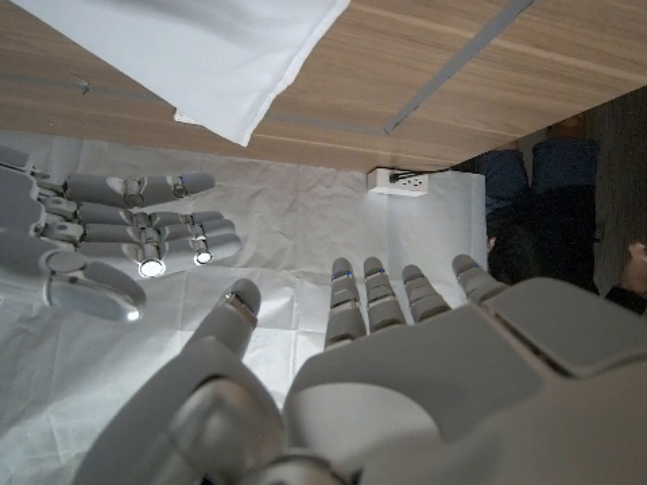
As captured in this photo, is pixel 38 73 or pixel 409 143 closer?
pixel 38 73

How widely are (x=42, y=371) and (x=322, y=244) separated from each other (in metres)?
0.613

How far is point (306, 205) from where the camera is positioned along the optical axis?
728 millimetres

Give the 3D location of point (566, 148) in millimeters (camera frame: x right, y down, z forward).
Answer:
(1040, -367, 1250)

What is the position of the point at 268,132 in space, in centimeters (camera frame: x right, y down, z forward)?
(-9.8, -18.3, 55.4)

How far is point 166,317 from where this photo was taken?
630 mm

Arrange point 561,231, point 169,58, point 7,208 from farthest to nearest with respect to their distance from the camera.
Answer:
point 561,231, point 169,58, point 7,208

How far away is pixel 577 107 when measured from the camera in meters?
0.378

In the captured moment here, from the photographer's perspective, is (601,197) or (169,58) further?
(601,197)

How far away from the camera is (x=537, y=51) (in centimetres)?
28.6

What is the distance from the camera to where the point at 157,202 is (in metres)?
0.228

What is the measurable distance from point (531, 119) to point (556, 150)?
43.91 inches

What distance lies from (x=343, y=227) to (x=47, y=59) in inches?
21.51

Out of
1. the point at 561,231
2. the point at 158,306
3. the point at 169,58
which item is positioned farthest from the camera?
the point at 561,231

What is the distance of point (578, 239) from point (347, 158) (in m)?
1.089

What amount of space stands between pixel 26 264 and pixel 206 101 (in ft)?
1.196

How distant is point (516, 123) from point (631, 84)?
0.417 feet

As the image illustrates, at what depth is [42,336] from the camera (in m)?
0.627

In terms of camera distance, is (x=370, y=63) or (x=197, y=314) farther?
(x=197, y=314)

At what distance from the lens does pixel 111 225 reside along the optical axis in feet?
0.625

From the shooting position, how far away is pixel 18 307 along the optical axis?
636 mm

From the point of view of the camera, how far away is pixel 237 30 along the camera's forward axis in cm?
28.5

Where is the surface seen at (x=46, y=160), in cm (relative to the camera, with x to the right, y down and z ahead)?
(-57.8, -15.6, 65.5)
